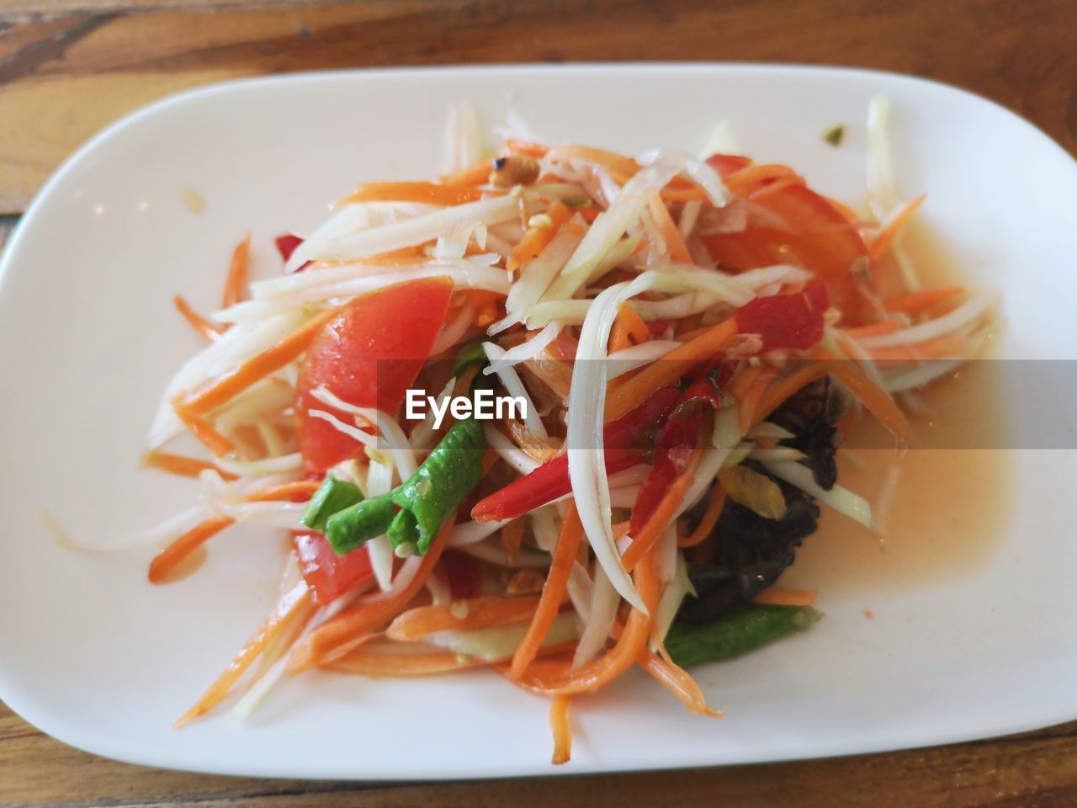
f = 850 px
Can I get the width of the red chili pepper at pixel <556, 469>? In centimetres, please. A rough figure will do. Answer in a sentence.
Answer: A grasp on the red chili pepper at pixel <556, 469> requires a jaw opening of about 1 cm.
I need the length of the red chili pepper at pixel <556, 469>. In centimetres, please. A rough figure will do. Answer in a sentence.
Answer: The physical length of the red chili pepper at pixel <556, 469> comes to roughly 5 cm.
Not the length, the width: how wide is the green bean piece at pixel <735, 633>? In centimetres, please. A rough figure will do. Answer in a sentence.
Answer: The green bean piece at pixel <735, 633> is approximately 1 cm in width.
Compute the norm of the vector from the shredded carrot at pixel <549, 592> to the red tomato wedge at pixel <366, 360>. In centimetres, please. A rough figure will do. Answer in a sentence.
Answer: The straight-line distance between the shredded carrot at pixel <549, 592> and the red tomato wedge at pixel <366, 360> is 6 cm.
